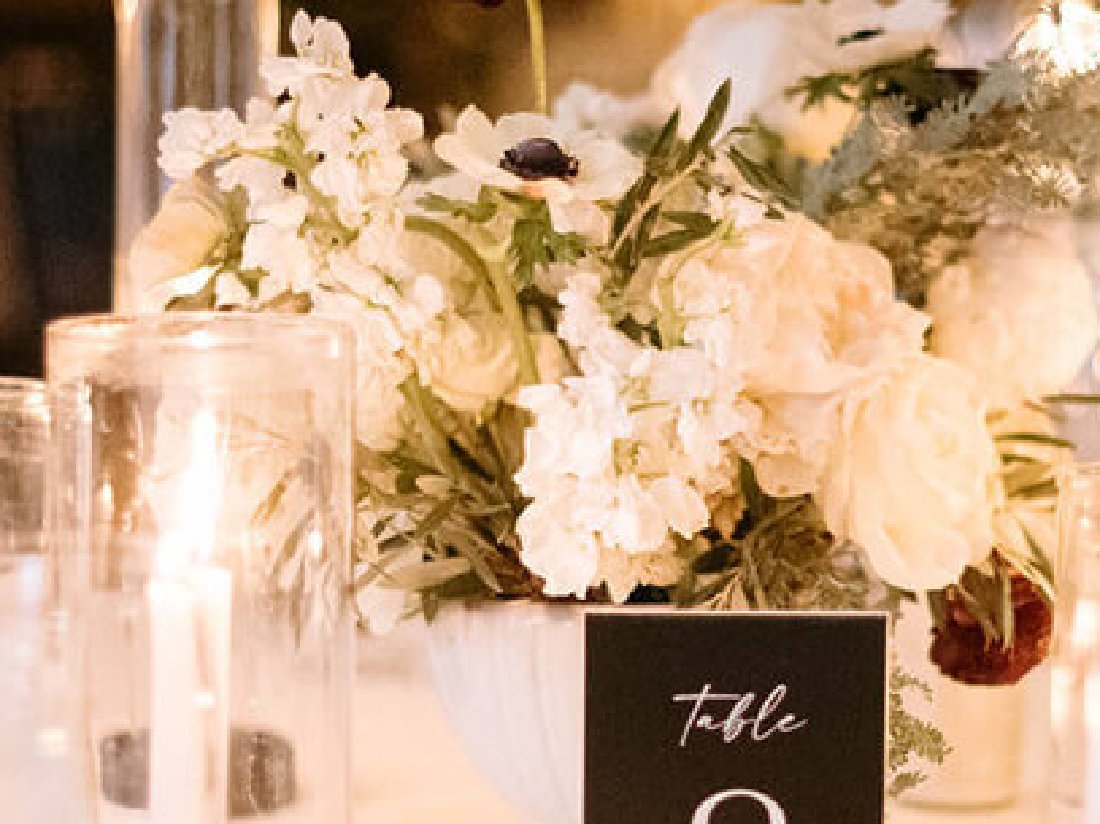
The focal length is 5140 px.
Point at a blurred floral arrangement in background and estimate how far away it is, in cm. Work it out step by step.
Location: (706, 290)
Edges: (141, 290), (1085, 290)
Size in pixels = 1085 - 141 = 944 px
Physical size ≈ 33.8 cm
Distance from the camera = focal length × physical size / size in pixels = 5140 × 33.8 / 944 = 184.0 cm
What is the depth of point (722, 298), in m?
1.76
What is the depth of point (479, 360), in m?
1.83
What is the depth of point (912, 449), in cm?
177.5
